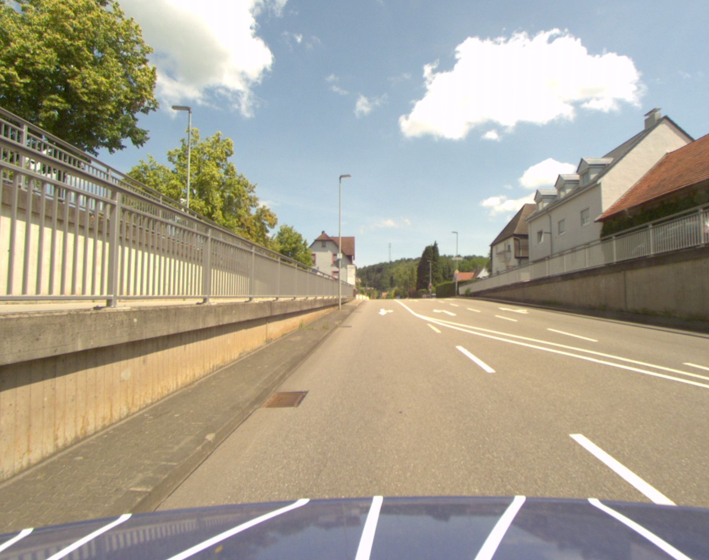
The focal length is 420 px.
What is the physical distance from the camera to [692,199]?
21.4 m

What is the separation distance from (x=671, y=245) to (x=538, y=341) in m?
6.87

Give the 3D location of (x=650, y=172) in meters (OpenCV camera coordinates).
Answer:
(21.76, -7.85, 29.68)

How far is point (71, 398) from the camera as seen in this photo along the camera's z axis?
3.86 m

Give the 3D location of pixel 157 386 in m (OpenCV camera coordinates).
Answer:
(-2.36, 1.29, 5.22)

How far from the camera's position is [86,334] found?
392 centimetres

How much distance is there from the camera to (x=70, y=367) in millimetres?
3700

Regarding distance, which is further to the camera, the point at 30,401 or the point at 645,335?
the point at 645,335

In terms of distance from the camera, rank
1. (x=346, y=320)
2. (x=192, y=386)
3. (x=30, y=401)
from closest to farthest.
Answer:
(x=30, y=401) → (x=192, y=386) → (x=346, y=320)

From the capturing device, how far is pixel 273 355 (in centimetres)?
936

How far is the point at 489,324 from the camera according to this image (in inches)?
621

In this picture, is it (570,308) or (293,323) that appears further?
(570,308)

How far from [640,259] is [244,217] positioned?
77.6 ft

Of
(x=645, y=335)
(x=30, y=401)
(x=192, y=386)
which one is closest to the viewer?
(x=30, y=401)

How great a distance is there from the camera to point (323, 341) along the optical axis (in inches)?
475

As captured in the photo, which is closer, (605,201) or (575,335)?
(575,335)

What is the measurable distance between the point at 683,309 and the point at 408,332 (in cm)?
898

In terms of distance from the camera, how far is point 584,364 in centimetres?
788

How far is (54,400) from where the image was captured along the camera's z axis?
144 inches

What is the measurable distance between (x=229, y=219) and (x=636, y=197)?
27047 millimetres

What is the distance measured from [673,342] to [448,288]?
59.4m

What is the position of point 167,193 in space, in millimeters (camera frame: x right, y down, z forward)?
(-10387, -4850, 24317)

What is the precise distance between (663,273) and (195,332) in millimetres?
15324
